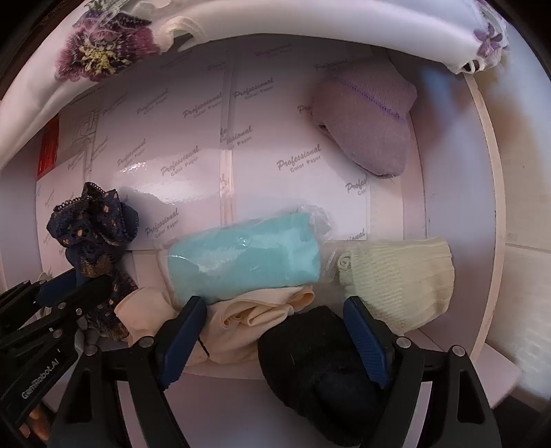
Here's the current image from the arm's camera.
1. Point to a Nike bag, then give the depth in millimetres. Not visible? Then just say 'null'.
null
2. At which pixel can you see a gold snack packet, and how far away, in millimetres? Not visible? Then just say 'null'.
null
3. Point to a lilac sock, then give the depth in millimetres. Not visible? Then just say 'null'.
x=365, y=121, 282 millimeters
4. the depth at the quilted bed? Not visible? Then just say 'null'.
null
